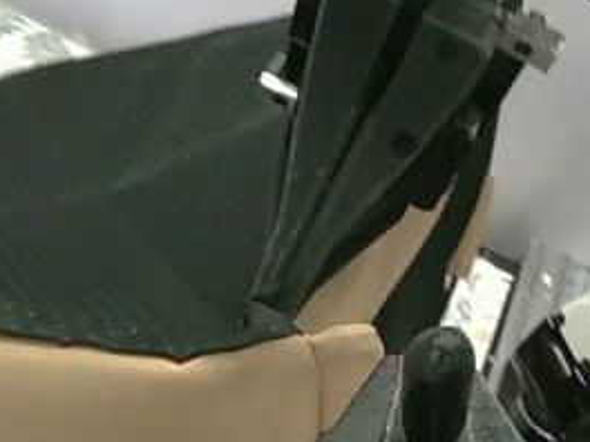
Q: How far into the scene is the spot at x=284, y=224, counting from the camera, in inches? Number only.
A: 11
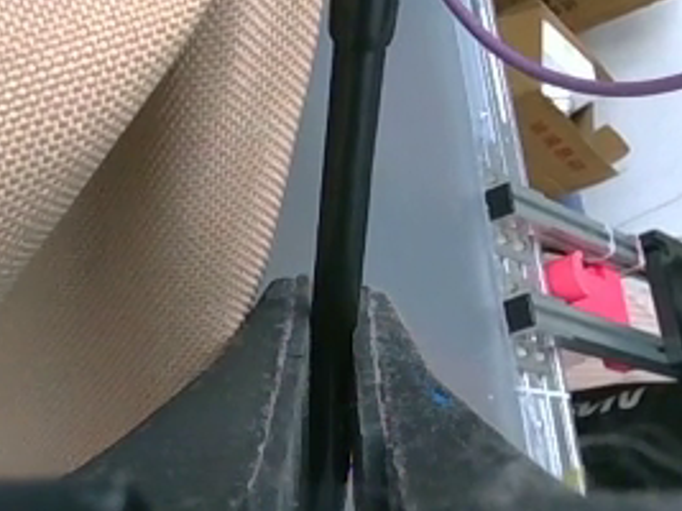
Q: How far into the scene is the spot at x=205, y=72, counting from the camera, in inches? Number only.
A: 4
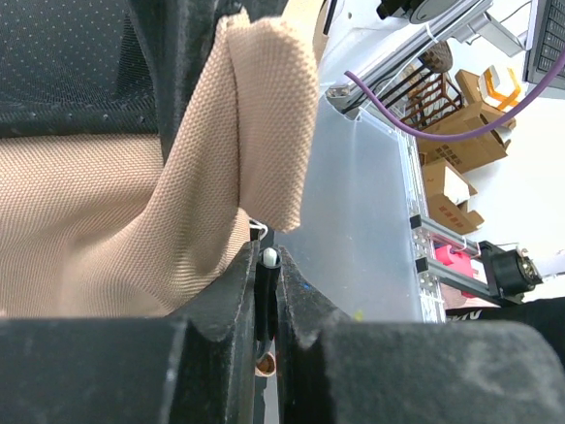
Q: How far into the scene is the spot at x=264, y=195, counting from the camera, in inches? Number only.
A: 3
